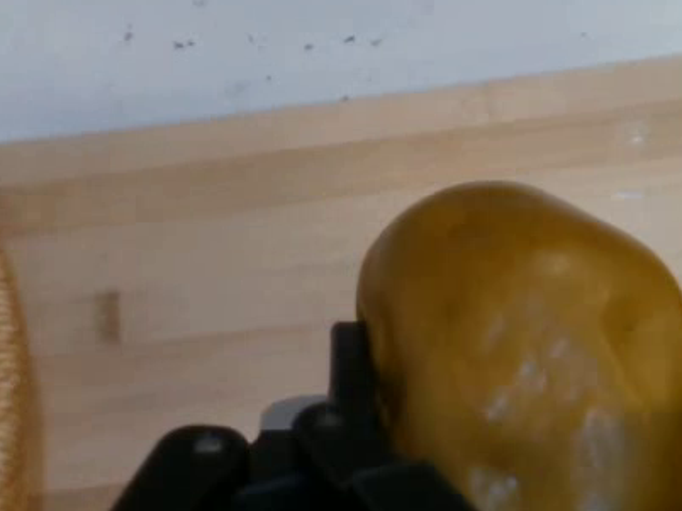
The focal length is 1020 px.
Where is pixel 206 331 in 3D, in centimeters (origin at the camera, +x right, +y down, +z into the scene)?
(-4.7, 2.6, 35.7)

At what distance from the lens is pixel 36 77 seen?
0.437m

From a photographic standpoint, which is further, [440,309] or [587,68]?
[587,68]

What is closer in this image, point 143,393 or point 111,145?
point 143,393

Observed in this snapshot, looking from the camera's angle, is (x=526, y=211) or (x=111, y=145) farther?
(x=111, y=145)

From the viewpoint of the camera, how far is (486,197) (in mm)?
175

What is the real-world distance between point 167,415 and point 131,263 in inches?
2.32

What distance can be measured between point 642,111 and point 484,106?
0.189ft

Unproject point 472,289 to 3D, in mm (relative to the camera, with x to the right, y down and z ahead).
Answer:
(20, 5, 154)

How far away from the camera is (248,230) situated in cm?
37.3

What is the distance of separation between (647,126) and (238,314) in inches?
6.47

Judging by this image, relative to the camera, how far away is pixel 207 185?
38.2 centimetres

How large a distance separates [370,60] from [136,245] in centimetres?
12.7

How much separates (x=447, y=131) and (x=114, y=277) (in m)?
0.134

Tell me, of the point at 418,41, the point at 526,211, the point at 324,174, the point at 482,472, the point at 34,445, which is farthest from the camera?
the point at 418,41

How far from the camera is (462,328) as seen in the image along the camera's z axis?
0.494 ft

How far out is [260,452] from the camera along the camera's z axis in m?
0.139

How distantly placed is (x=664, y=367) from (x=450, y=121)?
24.5 cm

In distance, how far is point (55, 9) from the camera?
453 mm

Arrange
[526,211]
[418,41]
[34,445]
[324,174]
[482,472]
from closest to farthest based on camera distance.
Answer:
1. [482,472]
2. [526,211]
3. [34,445]
4. [324,174]
5. [418,41]

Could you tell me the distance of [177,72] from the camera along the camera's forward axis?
43.1 centimetres

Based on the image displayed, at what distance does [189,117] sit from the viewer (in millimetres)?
420

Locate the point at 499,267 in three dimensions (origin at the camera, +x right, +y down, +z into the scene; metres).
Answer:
(0.024, 0.002, 0.155)
